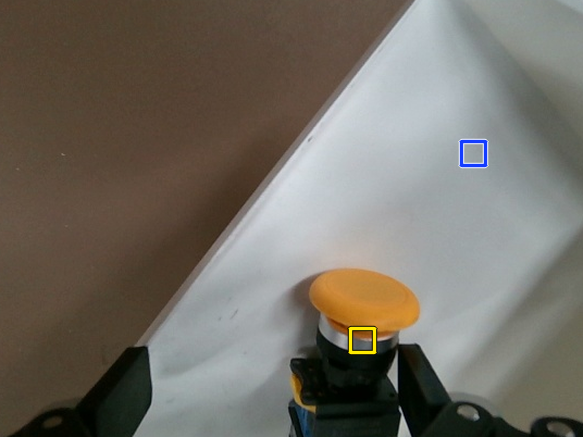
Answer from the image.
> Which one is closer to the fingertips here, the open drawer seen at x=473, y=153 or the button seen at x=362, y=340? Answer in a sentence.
It's the button that's closer.
